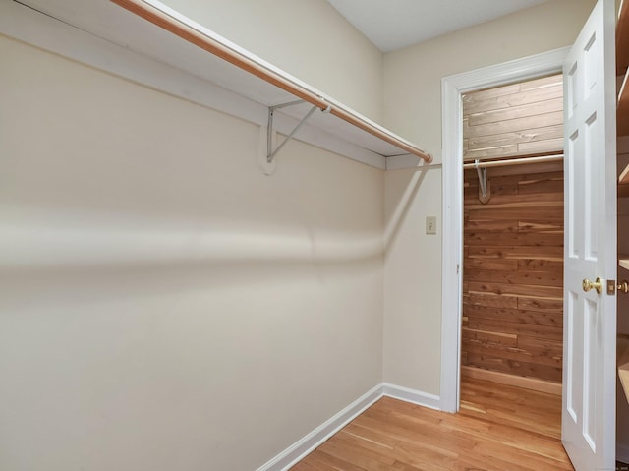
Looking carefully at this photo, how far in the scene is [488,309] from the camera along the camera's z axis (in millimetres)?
2756

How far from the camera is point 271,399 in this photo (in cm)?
153

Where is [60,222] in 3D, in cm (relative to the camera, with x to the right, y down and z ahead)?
(-65, -3, 91)

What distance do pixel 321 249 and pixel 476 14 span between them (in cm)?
158

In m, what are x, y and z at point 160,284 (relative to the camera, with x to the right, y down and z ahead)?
(-0.49, 0.16, 1.13)

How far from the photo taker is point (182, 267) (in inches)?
46.8

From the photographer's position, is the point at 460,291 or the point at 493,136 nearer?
the point at 460,291

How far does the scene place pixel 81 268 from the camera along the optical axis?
37.2 inches

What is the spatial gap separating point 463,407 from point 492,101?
83.1 inches

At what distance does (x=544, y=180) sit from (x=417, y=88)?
1.13m

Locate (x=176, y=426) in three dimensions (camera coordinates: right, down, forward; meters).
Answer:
(-0.45, 0.63, 1.17)

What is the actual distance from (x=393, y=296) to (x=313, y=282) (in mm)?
833

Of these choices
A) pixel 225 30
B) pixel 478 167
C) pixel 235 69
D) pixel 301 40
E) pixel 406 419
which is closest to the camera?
pixel 235 69

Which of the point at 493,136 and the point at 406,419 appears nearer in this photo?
the point at 406,419

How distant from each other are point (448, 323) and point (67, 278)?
196cm

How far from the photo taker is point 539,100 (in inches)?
95.3

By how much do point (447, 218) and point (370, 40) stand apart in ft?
4.05

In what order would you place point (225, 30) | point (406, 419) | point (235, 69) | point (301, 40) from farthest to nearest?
point (406, 419) → point (301, 40) → point (225, 30) → point (235, 69)

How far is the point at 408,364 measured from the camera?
7.62ft

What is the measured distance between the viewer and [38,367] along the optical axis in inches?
34.4

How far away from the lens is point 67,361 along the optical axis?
36.2 inches

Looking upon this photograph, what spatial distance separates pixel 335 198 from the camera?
195 cm

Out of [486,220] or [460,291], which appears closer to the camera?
[460,291]
